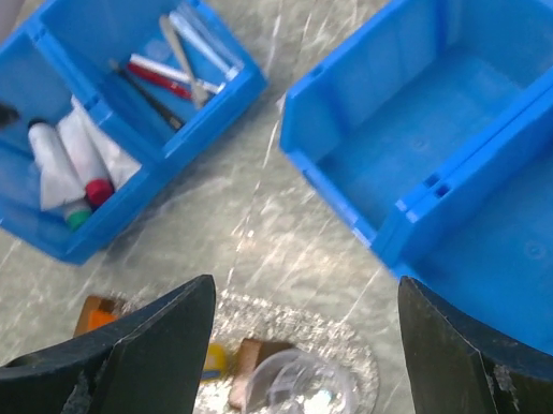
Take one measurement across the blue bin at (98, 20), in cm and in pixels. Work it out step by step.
Physical size: about 25.2 cm
Opposite edges: (18, 29), (167, 181)
Apparent size = sqrt((167 - 18)^2 + (181 - 29)^2) = 213 px
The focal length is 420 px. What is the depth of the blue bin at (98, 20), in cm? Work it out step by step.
Depth = focal length * physical size / apparent size = 420 * 25.2 / 213 = 49.7 cm
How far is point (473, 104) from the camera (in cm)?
43.3
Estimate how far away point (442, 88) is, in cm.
44.6
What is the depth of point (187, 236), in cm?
48.6
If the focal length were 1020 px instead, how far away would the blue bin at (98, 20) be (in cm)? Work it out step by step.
Depth = focal length * physical size / apparent size = 1020 * 25.2 / 213 = 120.7 cm
